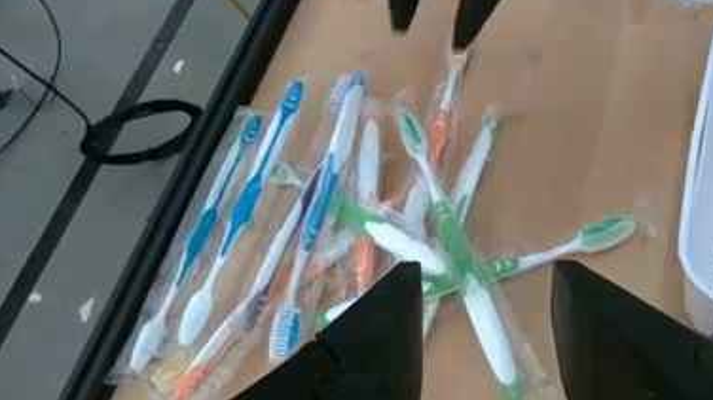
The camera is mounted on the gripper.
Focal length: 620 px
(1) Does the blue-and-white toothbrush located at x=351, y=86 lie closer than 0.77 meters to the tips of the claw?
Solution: Yes.
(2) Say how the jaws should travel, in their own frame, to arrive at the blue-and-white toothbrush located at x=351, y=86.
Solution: Left 0.060 meters, down 0.028 meters and forward 0.303 meters.
